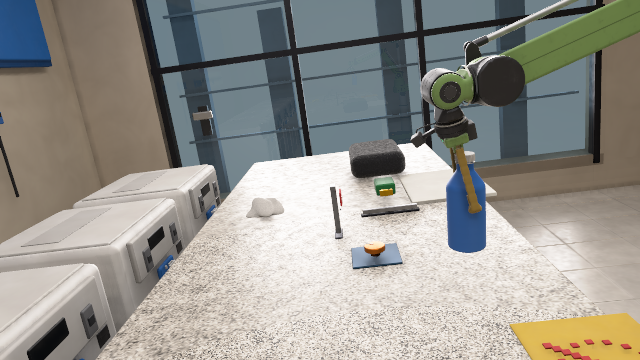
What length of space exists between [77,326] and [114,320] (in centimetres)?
45.0

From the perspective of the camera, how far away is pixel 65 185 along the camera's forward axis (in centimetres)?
416.3

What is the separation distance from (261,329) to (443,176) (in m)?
1.474

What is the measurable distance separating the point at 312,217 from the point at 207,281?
651 millimetres

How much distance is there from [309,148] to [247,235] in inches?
103.65

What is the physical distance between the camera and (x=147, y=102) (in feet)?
14.779

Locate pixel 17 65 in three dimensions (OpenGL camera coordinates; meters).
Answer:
(-2.411, 0.913, -3.604)

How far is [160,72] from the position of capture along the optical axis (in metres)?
4.415

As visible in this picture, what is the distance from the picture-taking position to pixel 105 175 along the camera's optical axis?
4.717 metres

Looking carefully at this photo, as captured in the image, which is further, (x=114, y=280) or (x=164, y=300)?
(x=114, y=280)

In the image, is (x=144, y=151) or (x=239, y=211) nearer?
(x=239, y=211)

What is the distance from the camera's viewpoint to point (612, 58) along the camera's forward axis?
4235 mm

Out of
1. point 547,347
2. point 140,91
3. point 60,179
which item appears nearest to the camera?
point 547,347

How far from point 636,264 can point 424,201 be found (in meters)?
2.011

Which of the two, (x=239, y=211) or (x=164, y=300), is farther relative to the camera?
(x=239, y=211)

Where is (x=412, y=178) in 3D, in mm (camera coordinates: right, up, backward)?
(500, 8, -2443)

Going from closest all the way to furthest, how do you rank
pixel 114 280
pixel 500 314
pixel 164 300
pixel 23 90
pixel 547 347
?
pixel 547 347, pixel 500 314, pixel 164 300, pixel 114 280, pixel 23 90

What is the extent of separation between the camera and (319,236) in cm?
186.1

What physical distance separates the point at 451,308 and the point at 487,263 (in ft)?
0.960

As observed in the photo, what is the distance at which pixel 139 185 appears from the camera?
2967mm

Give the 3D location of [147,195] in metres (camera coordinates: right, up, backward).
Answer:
(-1.052, -0.094, -2.756)

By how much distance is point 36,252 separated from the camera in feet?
6.407

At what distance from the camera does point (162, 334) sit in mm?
1295
